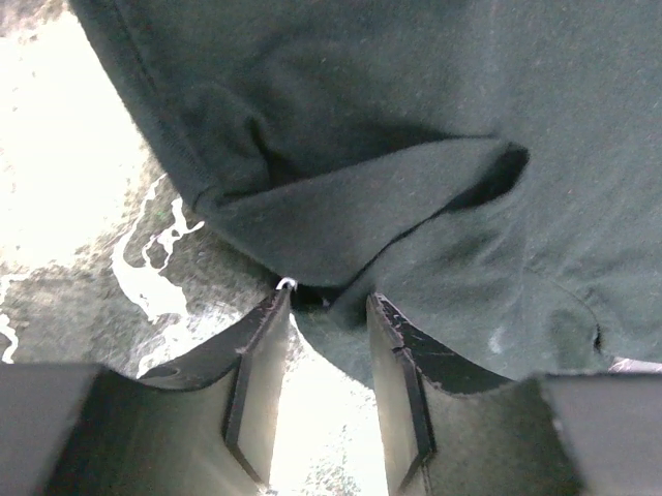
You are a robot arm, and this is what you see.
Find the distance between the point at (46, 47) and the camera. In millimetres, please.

99 mm

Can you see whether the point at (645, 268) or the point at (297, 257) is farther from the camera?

The point at (645, 268)

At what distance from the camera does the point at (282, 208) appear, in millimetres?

125 mm

